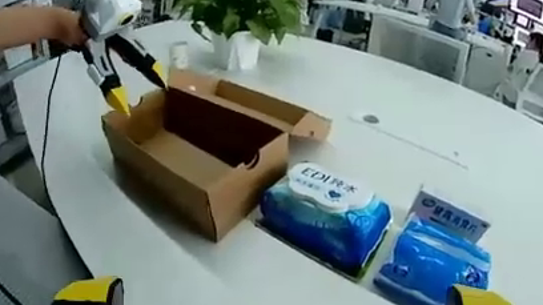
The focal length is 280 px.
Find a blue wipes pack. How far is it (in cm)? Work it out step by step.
Pixel: (322, 212)
Edges: (274, 185), (378, 243)
Apparent span = √((378 - 274)² + (243 - 185)²) = 119 px
Physical span ≈ 14.4 cm
Distance = focal length × physical span / apparent span = 280 × 14.4 / 119 = 33.9 cm
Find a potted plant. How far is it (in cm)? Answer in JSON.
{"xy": [246, 11], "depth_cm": 70.3}
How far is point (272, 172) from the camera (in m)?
0.385
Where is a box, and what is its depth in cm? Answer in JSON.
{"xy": [205, 141], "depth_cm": 49.6}
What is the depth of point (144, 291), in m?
0.268
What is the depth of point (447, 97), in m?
0.802
